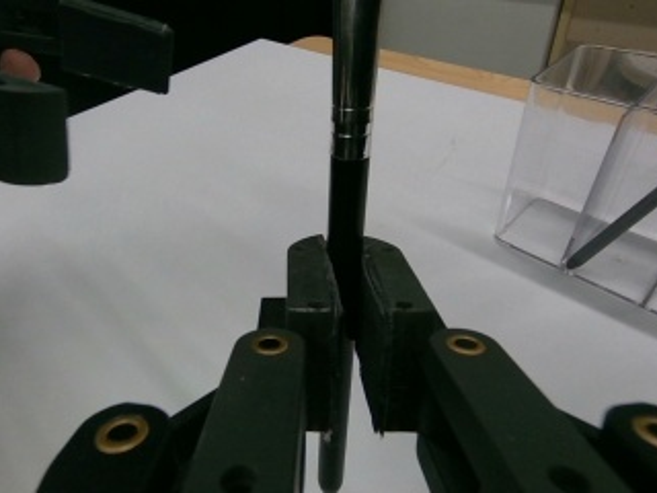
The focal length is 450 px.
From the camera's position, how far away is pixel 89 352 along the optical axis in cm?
23.5

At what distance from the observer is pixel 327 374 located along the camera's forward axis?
8.0cm

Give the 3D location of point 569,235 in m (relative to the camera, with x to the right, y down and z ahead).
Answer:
(0.129, -0.006, 0.246)

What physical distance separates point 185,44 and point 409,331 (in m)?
1.430

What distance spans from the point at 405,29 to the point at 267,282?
156.4 centimetres

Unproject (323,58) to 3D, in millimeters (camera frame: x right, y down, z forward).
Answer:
(-7, -228, 541)

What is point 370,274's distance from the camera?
0.299 ft

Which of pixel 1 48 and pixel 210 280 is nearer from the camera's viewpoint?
pixel 1 48

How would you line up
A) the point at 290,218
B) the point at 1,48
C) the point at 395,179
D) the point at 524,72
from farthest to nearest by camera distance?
the point at 524,72 > the point at 395,179 > the point at 290,218 > the point at 1,48

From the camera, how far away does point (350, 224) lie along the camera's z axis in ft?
0.300

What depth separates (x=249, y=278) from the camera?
10.69 inches

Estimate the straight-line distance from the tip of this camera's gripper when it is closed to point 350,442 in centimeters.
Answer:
11.4

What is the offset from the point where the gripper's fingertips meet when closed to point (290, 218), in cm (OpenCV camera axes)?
(-2.9, -2.6, 20.0)

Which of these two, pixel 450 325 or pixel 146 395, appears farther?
pixel 450 325

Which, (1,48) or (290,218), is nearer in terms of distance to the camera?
(1,48)

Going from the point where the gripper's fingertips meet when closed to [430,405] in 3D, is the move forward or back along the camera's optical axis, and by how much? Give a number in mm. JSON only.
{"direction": "back", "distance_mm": 41}

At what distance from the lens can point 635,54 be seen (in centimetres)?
23.1

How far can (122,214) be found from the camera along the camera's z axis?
0.328 meters

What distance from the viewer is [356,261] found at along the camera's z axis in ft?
0.311

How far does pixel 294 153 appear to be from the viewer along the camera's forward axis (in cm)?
37.9

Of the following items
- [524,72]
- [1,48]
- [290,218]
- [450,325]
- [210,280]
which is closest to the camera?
[1,48]

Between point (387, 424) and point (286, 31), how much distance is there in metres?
1.617

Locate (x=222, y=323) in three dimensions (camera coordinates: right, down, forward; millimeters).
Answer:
(-59, 43, 246)

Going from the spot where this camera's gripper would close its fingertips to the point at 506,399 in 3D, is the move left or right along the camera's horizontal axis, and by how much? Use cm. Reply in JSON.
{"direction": "right", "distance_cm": 2.1}

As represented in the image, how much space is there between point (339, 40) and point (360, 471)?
0.169m

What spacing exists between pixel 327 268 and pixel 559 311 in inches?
7.69

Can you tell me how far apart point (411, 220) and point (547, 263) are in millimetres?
85
